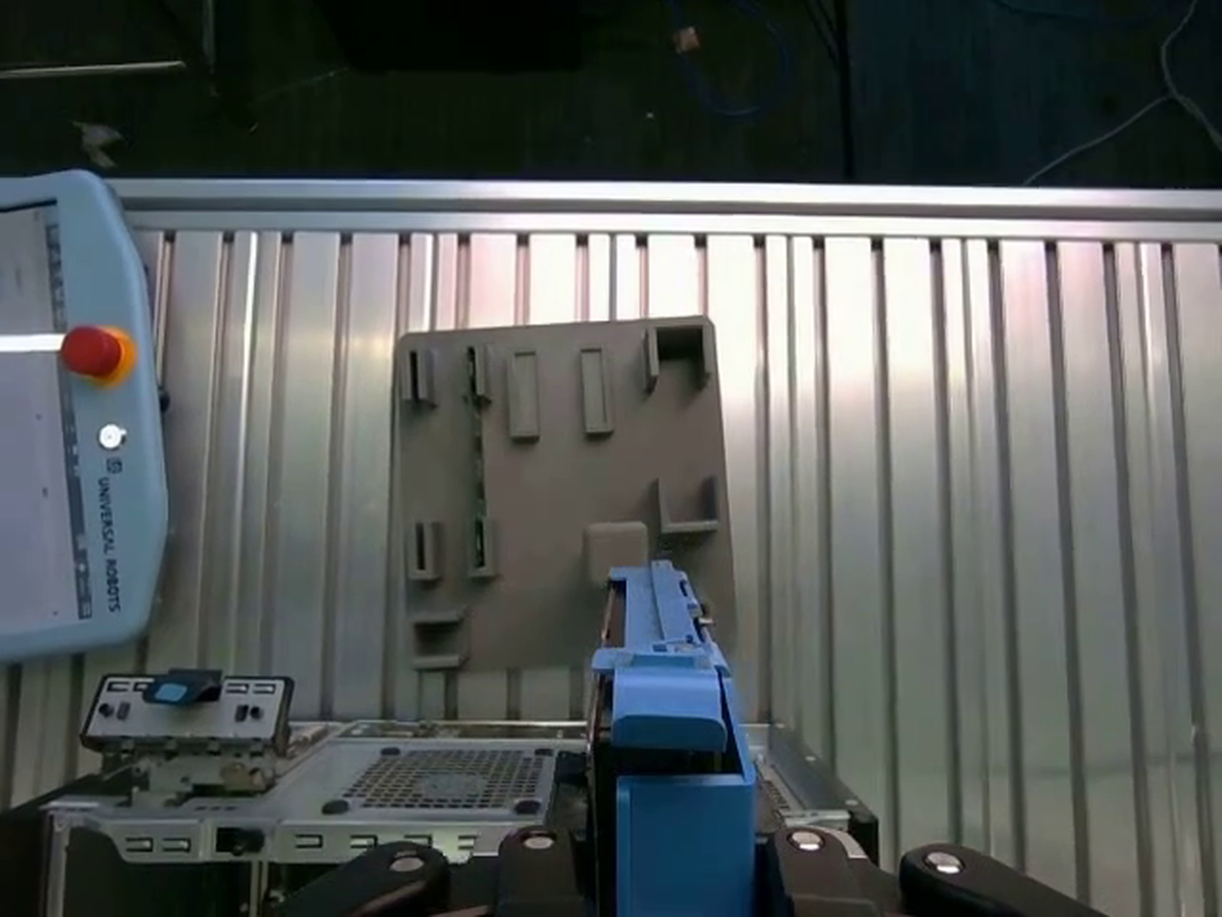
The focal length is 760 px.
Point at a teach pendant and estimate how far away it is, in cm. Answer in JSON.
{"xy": [67, 423], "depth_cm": 45.2}
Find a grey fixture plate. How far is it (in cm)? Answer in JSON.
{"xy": [556, 497], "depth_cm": 47.8}
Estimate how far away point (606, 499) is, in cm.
47.9
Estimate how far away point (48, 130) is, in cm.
137.2
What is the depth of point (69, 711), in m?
0.472
